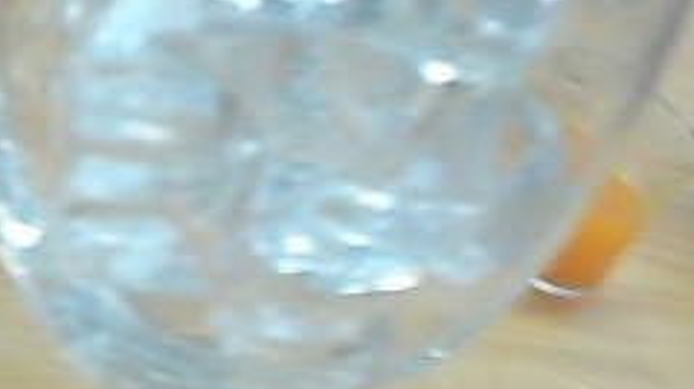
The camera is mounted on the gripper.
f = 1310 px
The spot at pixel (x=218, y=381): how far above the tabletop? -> 4.7 inches
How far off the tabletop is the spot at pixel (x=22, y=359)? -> 0.0 inches
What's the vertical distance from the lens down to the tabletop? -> 8.7 inches
